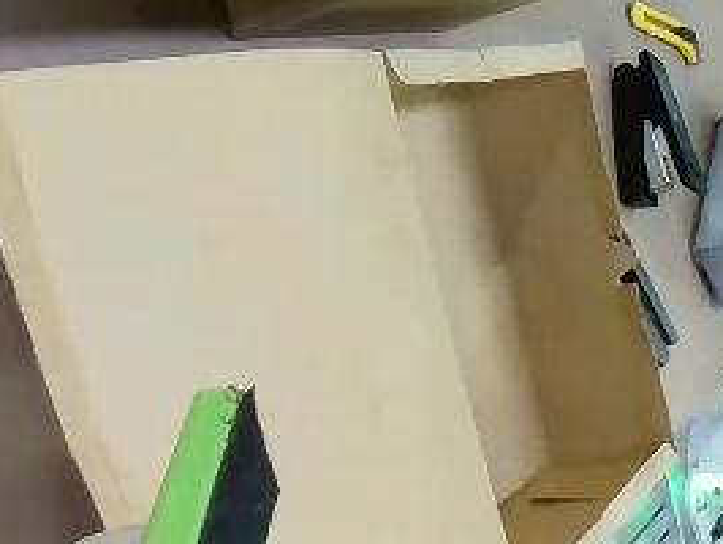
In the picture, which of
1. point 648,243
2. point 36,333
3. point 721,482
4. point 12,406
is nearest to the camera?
point 36,333

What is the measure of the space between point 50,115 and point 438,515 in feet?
0.62

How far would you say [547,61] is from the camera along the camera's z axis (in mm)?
475

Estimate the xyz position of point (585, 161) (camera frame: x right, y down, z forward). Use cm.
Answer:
(12.4, -6.0, 53.5)

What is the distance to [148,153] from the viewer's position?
25.9cm

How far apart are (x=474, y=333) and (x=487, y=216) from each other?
0.237ft

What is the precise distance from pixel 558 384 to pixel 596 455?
0.05 m

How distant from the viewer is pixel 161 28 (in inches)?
15.86

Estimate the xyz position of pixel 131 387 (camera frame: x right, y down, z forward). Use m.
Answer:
(-0.056, 0.029, 0.235)

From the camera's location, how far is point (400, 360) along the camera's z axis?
0.34 meters

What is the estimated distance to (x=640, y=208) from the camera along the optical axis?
0.74 metres

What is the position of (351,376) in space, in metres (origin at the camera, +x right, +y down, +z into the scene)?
(-0.003, 0.033, 0.313)

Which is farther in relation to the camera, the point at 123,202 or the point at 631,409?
the point at 631,409

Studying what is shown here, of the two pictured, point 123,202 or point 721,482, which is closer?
point 123,202

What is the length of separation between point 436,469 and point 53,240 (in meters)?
0.17

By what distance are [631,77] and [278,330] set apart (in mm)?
525

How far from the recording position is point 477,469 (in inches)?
14.72

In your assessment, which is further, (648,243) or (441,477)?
(648,243)

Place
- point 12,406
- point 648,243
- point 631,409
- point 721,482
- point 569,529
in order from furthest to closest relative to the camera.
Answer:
point 721,482
point 648,243
point 631,409
point 569,529
point 12,406

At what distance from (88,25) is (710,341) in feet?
2.03

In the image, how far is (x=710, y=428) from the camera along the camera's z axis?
106.8 centimetres

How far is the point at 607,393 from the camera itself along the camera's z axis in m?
0.56

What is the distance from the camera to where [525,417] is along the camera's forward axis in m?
0.58
